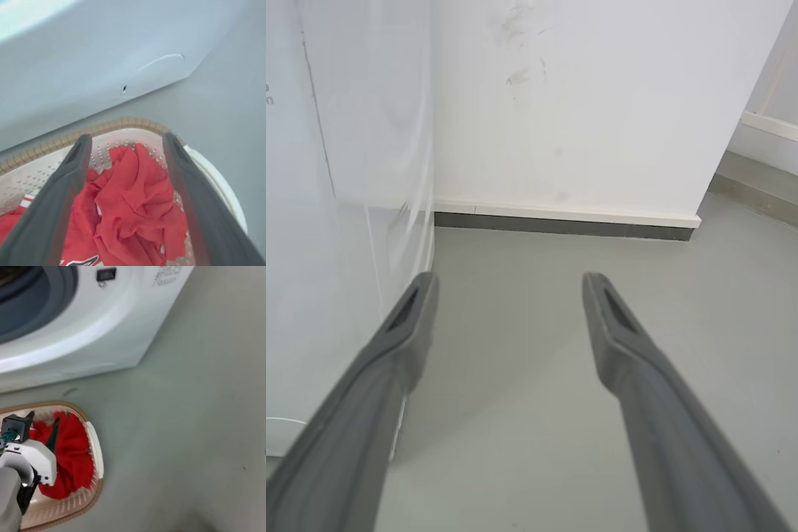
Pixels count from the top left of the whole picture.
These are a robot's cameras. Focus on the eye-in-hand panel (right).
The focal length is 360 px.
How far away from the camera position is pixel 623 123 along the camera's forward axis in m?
0.82

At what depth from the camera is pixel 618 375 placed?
0.288ft

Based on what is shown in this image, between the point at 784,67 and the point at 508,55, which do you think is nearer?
the point at 508,55

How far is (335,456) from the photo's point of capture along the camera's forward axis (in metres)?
0.06

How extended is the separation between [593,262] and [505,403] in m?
0.44

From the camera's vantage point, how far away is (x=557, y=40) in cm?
71.1

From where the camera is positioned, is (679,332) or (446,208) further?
(446,208)

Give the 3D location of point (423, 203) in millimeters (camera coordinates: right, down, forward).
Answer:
(-197, -114, 647)

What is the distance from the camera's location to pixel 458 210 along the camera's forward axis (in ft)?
3.02

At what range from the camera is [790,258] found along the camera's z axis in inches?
40.92

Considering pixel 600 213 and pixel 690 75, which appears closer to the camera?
pixel 690 75

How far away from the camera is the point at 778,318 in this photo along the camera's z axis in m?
0.84

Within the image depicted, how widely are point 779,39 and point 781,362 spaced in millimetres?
1084

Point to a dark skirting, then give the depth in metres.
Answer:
(565, 224), 0.968 metres

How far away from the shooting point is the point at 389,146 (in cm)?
36.1

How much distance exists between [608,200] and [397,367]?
0.91 m

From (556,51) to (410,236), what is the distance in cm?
48.9

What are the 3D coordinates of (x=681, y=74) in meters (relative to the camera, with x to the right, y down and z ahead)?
(0.308, -0.397, 0.767)
